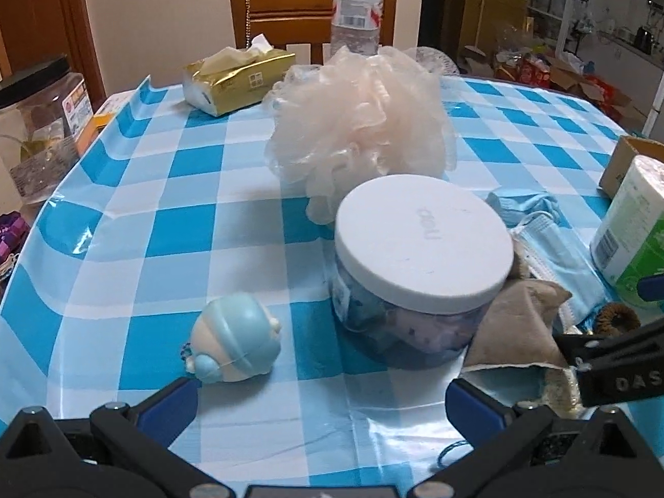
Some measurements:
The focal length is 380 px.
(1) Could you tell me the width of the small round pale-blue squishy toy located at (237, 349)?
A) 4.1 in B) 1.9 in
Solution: B)
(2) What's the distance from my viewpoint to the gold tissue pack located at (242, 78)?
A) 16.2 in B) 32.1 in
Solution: A)
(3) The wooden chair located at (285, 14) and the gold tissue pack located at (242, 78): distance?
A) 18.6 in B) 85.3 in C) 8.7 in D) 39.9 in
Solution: A)
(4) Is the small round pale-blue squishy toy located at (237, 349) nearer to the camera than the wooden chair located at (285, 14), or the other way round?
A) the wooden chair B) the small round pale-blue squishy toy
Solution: B)
